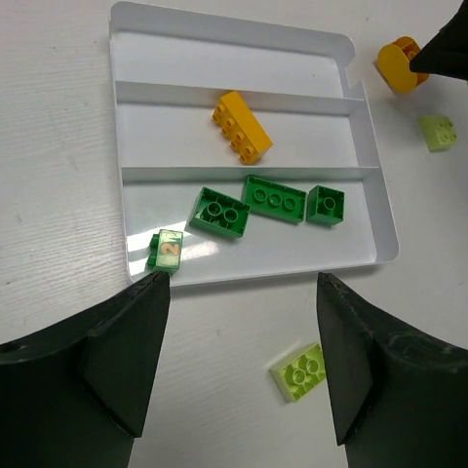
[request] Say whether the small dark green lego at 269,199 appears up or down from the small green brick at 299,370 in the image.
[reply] up
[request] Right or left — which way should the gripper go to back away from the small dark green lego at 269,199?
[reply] left
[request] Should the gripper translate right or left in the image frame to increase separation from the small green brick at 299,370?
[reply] left
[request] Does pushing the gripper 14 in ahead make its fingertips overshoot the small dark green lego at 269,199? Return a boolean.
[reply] true
